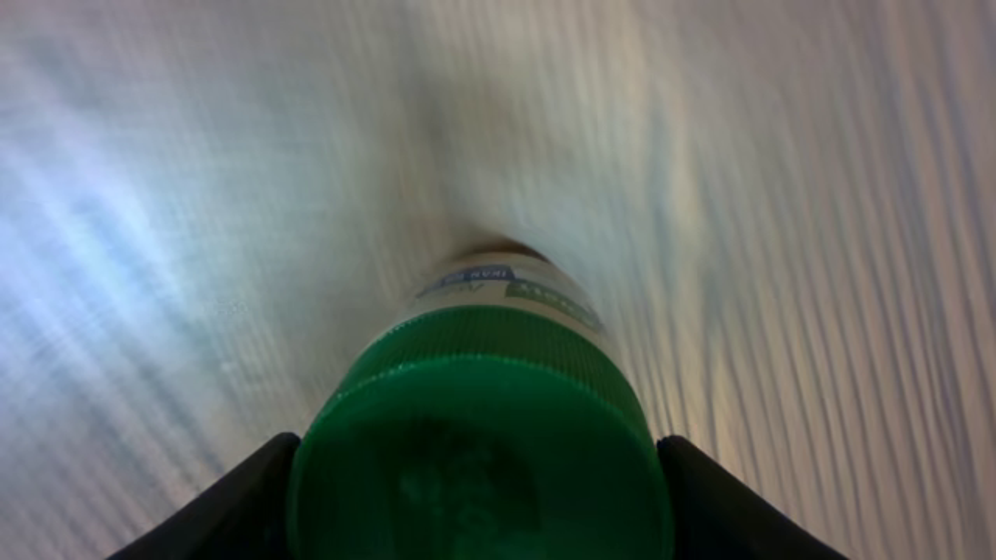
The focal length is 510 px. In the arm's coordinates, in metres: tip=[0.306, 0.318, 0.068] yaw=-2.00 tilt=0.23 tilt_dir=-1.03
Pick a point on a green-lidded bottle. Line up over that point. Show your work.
Green-lidded bottle: pixel (475, 458)
Spot straight below the gripper: (492, 463)
Gap right in the image ≈ -0.005 m
Gap up in the image ≈ 0.014 m
Image right, in the arm's axes = (cos(yaw), sin(yaw)) = (cos(-2.00), sin(-2.00)) = (-0.416, -0.909)
Image up, in the arm's axes = (-sin(yaw), cos(yaw)) = (0.909, -0.416)
Move = gap right × image right + gap up × image up = -0.005 × (-0.416, -0.909) + 0.014 × (0.909, -0.416) = (0.015, -0.001) m
New position = tip + move = (0.306, 0.318) + (0.015, -0.001) = (0.321, 0.317) m
Distance to move = √(0.015² + (-0.001)²) = 0.015 m
Lined up before moving (within 0.02 m)? 0.015 < 0.02, so yes
